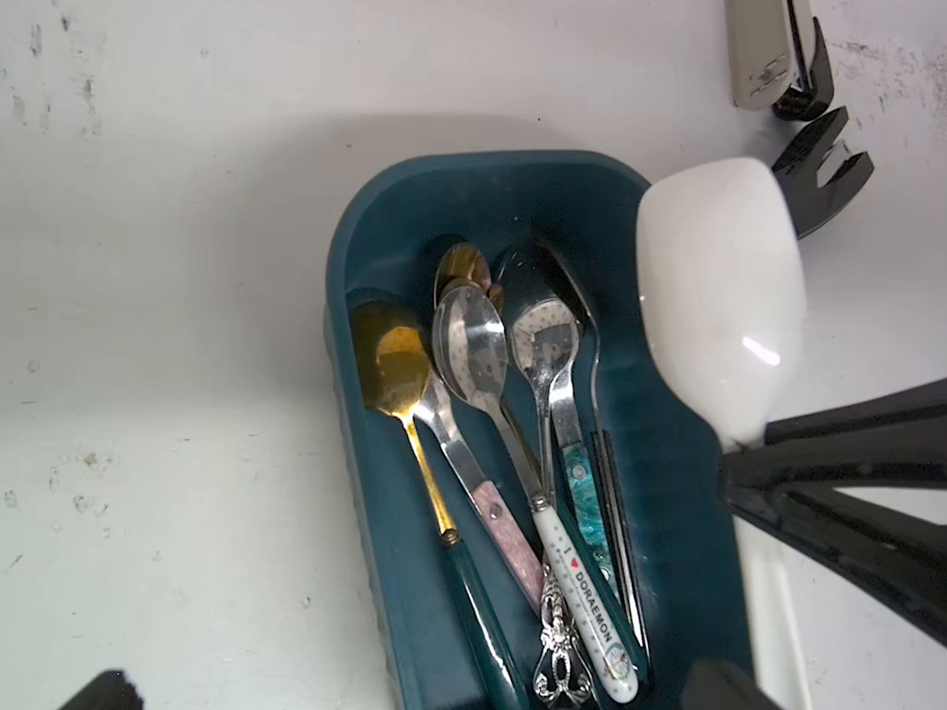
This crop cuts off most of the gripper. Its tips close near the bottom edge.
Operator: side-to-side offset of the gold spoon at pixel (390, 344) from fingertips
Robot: left: 1.2 cm
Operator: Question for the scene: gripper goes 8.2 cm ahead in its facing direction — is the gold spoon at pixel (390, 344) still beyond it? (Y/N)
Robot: Y
